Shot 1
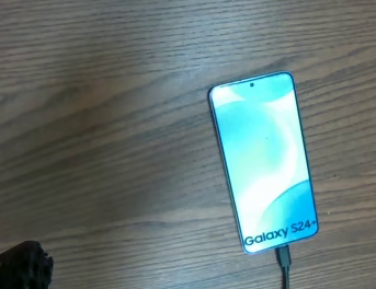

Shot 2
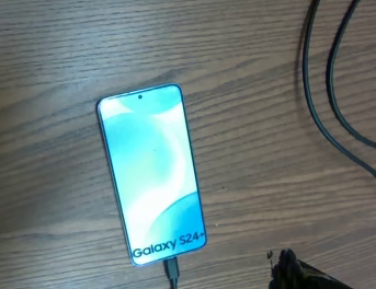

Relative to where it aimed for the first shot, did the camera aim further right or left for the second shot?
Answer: right
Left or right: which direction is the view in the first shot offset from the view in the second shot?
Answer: left
